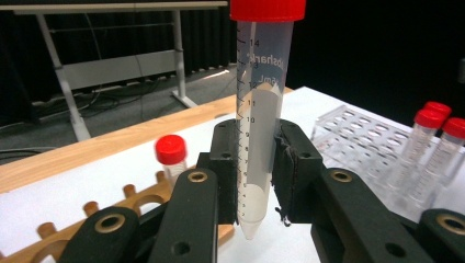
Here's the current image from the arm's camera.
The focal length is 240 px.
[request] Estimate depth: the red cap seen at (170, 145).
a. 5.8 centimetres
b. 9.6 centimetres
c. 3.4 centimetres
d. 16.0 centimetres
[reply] d
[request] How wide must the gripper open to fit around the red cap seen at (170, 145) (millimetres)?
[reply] 18 millimetres.
